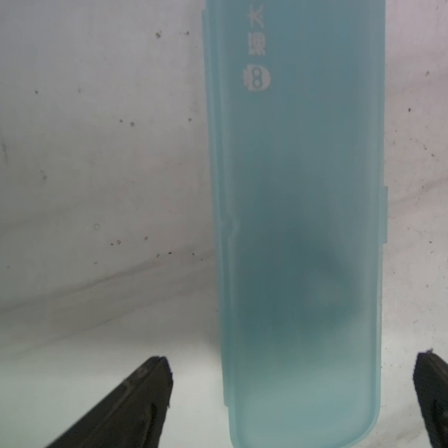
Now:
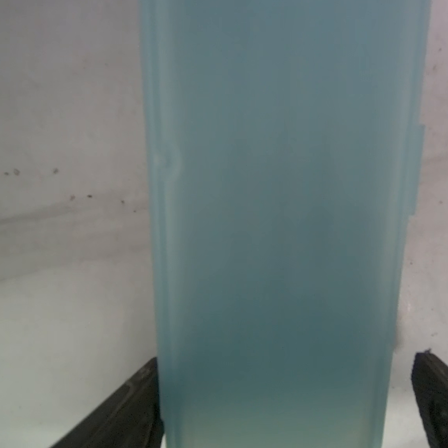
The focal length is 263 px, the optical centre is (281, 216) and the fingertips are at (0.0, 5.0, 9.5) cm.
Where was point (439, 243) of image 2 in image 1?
[410, 256]
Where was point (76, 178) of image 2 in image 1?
[160, 241]
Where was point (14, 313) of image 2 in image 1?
[117, 343]
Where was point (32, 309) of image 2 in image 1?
[130, 338]
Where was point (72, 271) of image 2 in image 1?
[158, 307]
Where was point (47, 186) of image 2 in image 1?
[140, 249]
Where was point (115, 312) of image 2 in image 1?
[189, 333]
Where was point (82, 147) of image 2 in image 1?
[163, 220]
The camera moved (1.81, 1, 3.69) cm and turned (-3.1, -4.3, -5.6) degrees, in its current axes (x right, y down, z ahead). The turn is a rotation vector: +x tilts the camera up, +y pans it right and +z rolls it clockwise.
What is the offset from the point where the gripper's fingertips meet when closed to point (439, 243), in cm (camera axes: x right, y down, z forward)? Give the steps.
Match in image 1: (410, 256)
Lens distortion: small, but non-square pixels can throw off triangulation
Estimated depth ~ 9.5 cm
Right of the camera = (x - centre x) * depth / focal length = (439 - 281) * 9.5 / 263 = 5.7 cm
Down from the camera = (y - centre y) * depth / focal length = (243 - 216) * 9.5 / 263 = 1.0 cm
From the fingertips = (right, down, depth) - fingertips = (5.7, 1.0, 9.5) - (0.0, 5.0, 9.5) = (5.7, -4.0, 0.0) cm
Between the fingers? no
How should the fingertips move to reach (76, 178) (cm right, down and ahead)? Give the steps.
Match in image 1: (160, 241)
Lens distortion: small
With the camera's turn undone = (160, 241) rotated by (3.1, 4.3, 5.6) degrees = (182, 216)
Parallax in x = 182 - 76 = 106 px
Pixels from centre = 182 - 281 = -99 px
Depth = (focal length * move right - pixels from centre * move ahead) / parallax = (263 * 1.81 - (-99) * 3.69) / 106 = (476.03 - (-365.31)) / 106 = 841.34 / 106 = 7.9 cm
Right of the camera = (x - centre x) * depth / focal length = (76 - 281) * 7.9 / 263 = -6.2 cm
Down from the camera = (y - centre y) * depth / focal length = (178 - 216) * 7.9 / 263 = -1.1 cm
From the fingertips = (right, down, depth) - fingertips = (-6.2, -1.1, 7.9) - (0.0, 5.0, 9.5) = (-6.2, -6.1, -1.6) cm
Between the fingers? no
